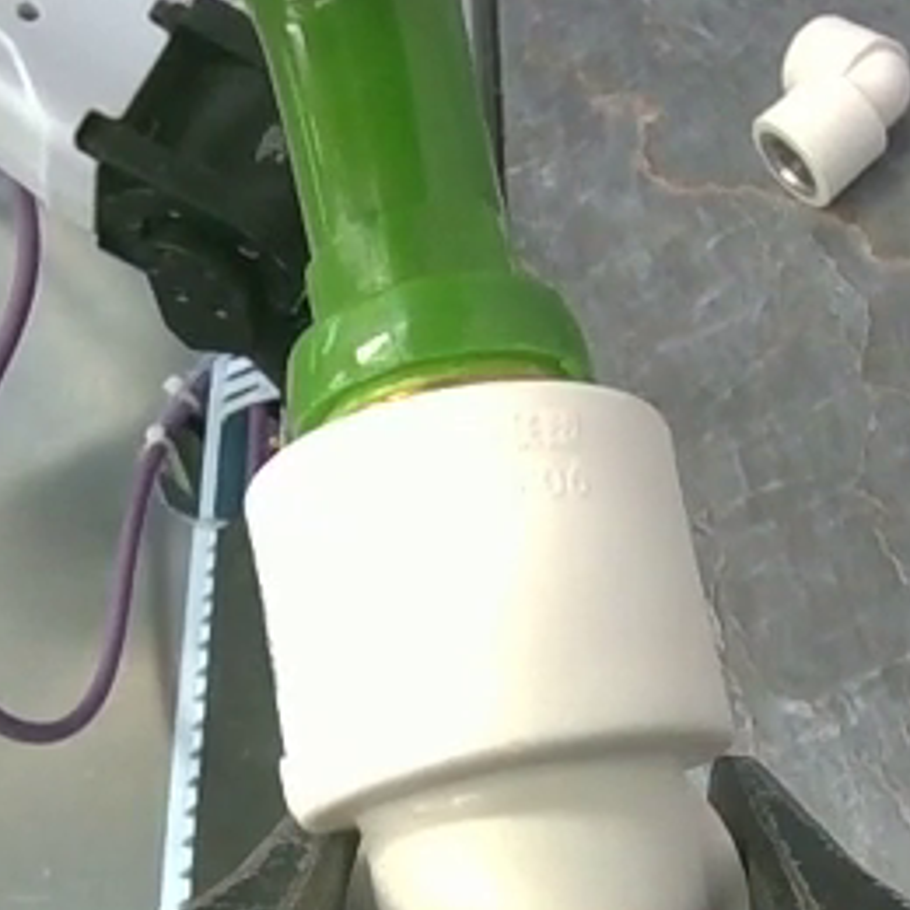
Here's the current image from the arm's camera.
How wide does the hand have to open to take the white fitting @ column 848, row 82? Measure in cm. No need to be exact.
It's about 4 cm across.
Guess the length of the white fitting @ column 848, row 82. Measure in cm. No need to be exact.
Approximately 6 cm.
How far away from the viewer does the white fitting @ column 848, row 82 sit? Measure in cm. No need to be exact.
46 cm, roughly.
